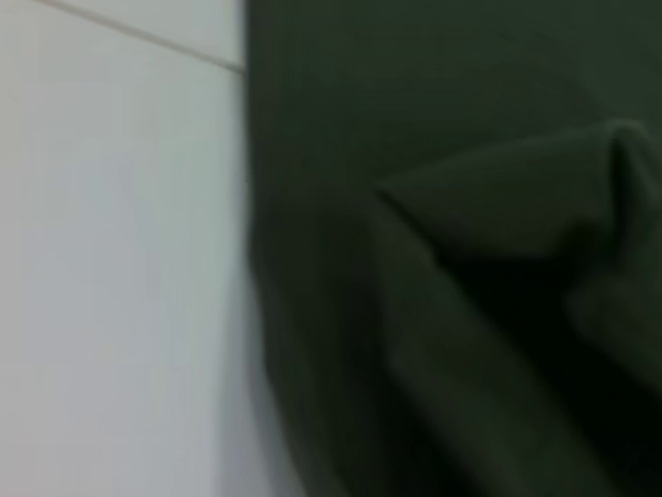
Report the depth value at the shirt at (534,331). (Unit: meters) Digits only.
0.283
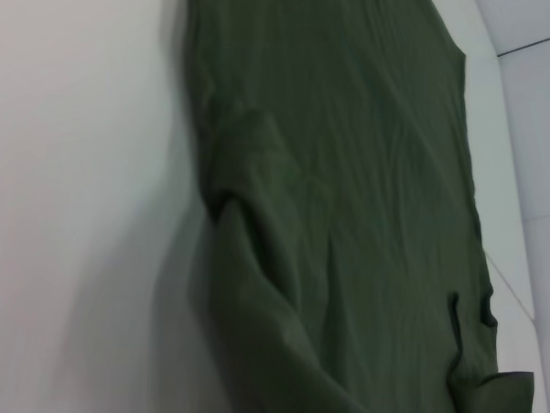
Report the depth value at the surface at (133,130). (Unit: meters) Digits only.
0.213
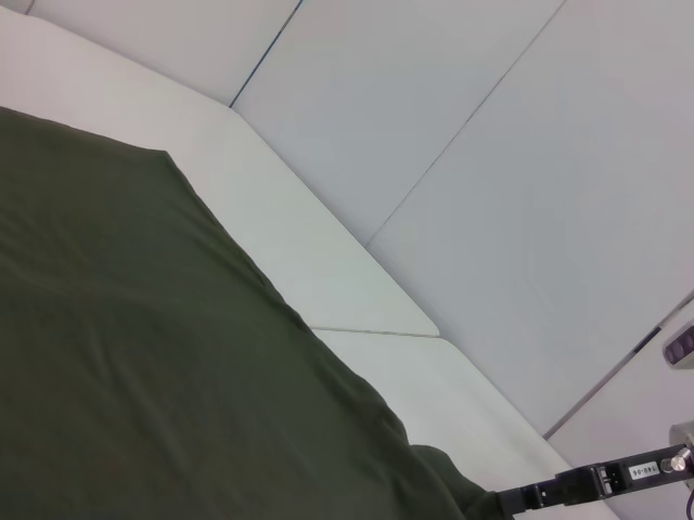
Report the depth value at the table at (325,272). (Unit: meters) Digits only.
0.806
